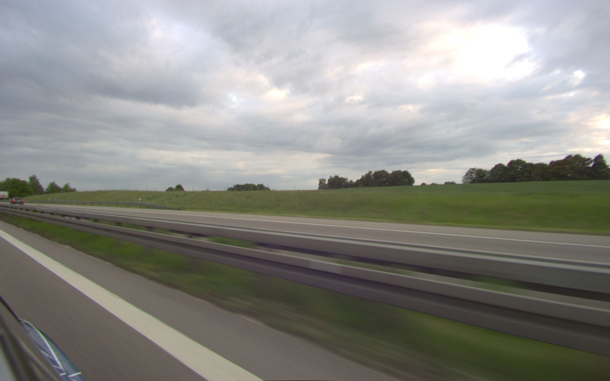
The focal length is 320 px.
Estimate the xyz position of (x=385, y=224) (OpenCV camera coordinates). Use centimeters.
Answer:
(495, 200, 1850)

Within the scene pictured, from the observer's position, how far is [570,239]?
39.3ft

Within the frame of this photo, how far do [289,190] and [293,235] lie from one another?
25.6 meters

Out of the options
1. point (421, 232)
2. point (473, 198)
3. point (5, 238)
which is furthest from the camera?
point (473, 198)

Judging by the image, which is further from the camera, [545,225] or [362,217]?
[362,217]

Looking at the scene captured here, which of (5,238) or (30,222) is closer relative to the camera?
(5,238)

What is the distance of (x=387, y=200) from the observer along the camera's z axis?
87.2ft

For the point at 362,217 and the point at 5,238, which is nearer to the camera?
the point at 5,238

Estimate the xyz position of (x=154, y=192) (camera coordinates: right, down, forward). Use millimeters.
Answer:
(-30150, 709, 65617)

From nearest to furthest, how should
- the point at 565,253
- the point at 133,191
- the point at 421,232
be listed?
the point at 565,253 < the point at 421,232 < the point at 133,191

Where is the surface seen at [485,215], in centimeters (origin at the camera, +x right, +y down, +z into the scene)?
(1126, 154, 1929)

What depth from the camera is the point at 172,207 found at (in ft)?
125

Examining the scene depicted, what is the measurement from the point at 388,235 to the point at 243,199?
27884mm

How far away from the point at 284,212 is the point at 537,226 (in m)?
18.6

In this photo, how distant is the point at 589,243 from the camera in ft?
36.9

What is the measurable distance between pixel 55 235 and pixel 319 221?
1435 cm

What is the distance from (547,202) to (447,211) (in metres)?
6.15

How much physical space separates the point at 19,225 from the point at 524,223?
83.0 feet

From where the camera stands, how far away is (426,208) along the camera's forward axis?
74.6ft

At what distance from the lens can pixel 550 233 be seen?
13.9 meters

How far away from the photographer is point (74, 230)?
11376 millimetres

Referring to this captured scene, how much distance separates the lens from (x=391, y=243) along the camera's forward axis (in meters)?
11.6

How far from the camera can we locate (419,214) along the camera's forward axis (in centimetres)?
2148
